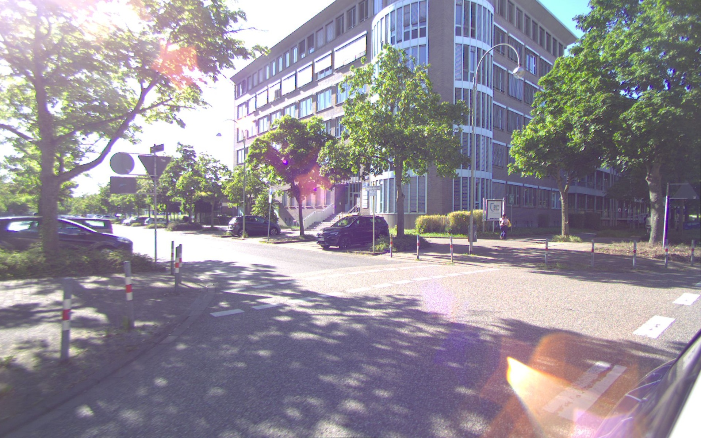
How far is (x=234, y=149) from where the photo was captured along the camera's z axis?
60334mm

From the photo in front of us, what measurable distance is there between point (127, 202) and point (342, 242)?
63.2 m

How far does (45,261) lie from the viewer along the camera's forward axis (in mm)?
8765

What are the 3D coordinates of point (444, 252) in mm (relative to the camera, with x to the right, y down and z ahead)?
(4152, 1528, 15216)

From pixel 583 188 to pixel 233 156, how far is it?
5138 centimetres

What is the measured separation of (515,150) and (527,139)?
1096 millimetres

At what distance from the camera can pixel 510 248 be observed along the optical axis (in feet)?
54.2

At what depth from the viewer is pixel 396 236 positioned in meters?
17.4

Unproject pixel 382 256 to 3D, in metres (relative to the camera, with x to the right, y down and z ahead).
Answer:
(1.46, 1.60, 14.60)

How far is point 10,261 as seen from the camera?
27.0 feet

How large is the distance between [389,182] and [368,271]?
22.4m

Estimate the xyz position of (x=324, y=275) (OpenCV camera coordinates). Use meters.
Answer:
(-0.55, 1.49, 9.36)

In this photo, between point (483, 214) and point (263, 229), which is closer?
point (483, 214)

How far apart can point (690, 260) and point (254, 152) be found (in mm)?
21140

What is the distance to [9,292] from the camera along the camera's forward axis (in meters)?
6.55

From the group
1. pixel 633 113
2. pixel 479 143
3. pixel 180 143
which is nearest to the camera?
pixel 633 113

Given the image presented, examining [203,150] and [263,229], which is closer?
[263,229]

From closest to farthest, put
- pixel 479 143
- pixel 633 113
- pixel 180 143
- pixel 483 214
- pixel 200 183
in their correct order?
pixel 633 113, pixel 483 214, pixel 479 143, pixel 200 183, pixel 180 143

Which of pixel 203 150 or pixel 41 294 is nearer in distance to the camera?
pixel 41 294

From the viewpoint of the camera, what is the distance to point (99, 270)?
9.22m

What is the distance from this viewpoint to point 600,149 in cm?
2133

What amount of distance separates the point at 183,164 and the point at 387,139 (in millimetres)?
31341

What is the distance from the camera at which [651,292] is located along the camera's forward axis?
7445 mm
